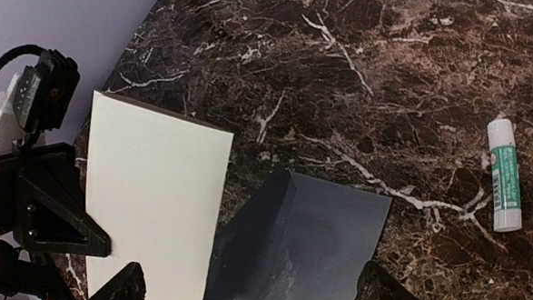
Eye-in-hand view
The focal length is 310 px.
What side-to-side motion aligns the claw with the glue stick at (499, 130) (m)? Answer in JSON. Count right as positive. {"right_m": 0.201}
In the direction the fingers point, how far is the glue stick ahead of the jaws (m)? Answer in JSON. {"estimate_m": 0.113}
